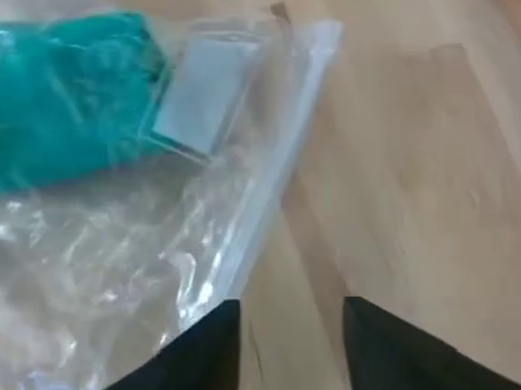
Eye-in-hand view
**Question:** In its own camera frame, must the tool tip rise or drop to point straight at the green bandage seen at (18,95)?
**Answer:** up

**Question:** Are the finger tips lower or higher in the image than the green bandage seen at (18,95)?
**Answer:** lower

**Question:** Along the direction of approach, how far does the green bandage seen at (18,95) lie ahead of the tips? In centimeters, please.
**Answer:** 9.0 cm

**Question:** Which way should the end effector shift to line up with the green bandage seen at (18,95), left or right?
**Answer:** left

